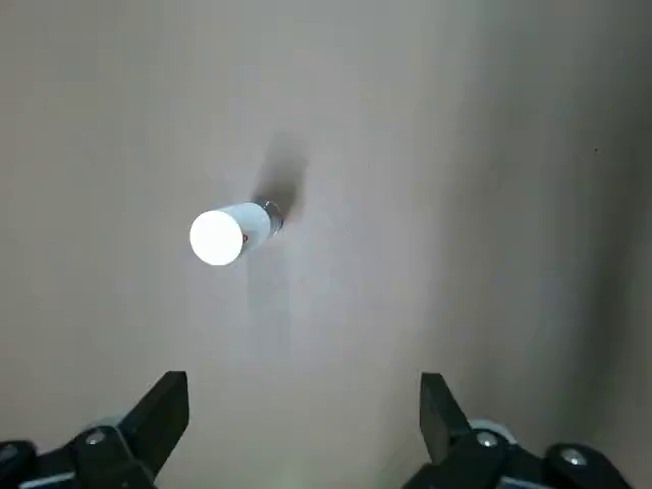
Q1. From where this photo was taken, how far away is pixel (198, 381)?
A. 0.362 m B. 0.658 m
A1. B

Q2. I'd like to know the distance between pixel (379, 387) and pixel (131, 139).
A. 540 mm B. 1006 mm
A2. A

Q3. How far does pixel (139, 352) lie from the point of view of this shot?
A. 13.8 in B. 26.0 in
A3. B

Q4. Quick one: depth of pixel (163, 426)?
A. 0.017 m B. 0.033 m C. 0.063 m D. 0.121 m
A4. D

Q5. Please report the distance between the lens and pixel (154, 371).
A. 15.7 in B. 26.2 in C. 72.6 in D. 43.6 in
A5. B

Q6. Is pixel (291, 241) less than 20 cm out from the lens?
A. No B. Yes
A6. A

